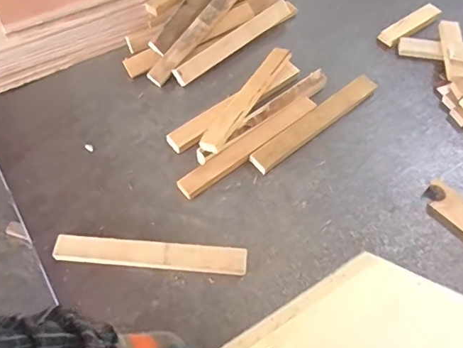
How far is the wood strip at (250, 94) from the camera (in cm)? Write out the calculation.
Edges: (285, 49), (204, 151)
True size ~ 23.1 cm
Size in pixels = sqrt((285 - 204)**2 + (151 - 49)**2) = 130 px
Focal length ~ 480 px
Depth = focal length * true size / size in pixels = 480 * 23.1 / 130 = 85.3 cm
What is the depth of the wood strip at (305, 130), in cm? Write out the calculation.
Edges: (255, 166), (372, 80)
True size ~ 25.5 cm
Size in pixels = sqrt((372 - 255)**2 + (166 - 80)**2) = 145 px
Depth = focal length * true size / size in pixels = 480 * 25.5 / 145 = 84.4 cm
